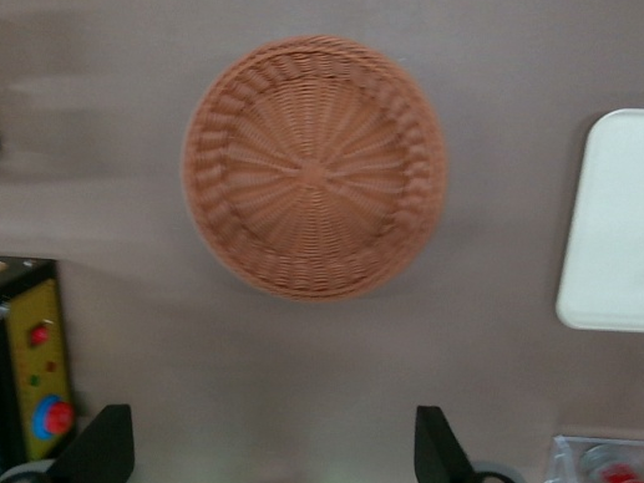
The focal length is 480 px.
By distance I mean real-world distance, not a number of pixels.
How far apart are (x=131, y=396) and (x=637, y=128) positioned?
744mm

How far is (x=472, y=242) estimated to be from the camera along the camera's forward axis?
603mm

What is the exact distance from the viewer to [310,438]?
69.4cm

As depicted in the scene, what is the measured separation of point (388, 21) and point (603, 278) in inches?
15.93

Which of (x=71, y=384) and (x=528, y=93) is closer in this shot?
(x=528, y=93)

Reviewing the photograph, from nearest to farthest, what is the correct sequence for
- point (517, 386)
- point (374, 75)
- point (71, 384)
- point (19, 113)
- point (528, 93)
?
point (374, 75) → point (528, 93) → point (19, 113) → point (517, 386) → point (71, 384)

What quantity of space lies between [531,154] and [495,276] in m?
0.154

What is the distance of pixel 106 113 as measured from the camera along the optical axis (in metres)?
0.593

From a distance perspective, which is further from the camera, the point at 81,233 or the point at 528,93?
the point at 81,233

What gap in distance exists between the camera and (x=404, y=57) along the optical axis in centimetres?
55.4

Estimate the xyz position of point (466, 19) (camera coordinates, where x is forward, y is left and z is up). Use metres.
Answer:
(0.540, -0.158, 0.244)

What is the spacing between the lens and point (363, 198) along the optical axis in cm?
58.2

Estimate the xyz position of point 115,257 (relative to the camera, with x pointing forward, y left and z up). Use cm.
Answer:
(64.2, 27.8, -2.1)

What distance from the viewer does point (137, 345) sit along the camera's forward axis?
675 mm

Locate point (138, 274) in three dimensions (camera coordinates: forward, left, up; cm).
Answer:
(64.6, 24.7, -4.5)

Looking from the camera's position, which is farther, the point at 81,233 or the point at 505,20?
the point at 81,233

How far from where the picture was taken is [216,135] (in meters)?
0.561

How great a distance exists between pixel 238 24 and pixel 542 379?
590 millimetres

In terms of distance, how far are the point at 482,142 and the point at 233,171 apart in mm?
297

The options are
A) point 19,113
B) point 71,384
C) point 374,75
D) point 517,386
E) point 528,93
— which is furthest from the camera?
point 71,384

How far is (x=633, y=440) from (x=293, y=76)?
2.163 feet

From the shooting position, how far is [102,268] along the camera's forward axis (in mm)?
647

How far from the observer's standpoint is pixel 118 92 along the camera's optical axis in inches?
23.06
